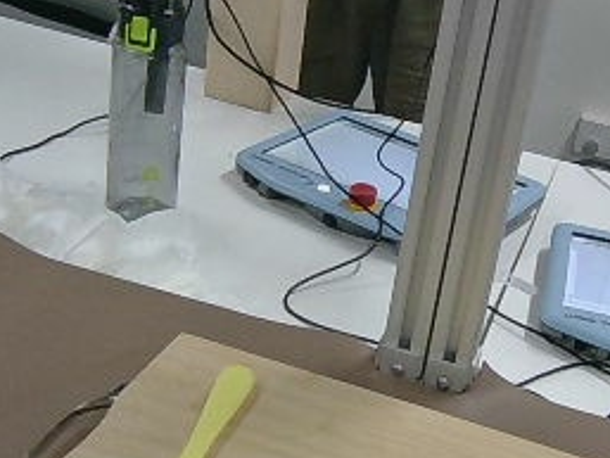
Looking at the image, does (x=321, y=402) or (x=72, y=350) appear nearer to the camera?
(x=321, y=402)

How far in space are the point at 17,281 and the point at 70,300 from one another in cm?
4.3

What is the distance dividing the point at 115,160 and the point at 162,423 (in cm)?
48.3

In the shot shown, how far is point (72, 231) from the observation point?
990 mm

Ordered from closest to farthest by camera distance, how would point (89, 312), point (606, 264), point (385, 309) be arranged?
point (89, 312) → point (385, 309) → point (606, 264)

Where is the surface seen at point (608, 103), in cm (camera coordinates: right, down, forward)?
(73.3, -30.5, 258.9)

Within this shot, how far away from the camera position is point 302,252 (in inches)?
43.69

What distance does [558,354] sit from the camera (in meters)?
0.987

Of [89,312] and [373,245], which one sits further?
[373,245]

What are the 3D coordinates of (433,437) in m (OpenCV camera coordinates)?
(0.079, 0.129, 0.675)

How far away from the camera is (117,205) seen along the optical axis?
111.3 cm

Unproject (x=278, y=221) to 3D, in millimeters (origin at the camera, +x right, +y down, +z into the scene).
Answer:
(-26, -8, 1166)

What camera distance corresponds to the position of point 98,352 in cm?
75.1

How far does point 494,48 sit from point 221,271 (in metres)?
0.495

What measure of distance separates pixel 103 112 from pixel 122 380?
69.4cm

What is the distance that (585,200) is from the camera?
129.7cm

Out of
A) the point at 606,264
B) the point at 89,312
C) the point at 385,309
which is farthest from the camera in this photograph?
the point at 606,264

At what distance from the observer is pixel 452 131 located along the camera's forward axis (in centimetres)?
66.1

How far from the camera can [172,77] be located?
1064 mm

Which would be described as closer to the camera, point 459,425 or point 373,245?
point 459,425

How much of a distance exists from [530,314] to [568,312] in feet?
0.163

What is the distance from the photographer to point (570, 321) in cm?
98.7

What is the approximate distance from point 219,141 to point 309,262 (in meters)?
0.288
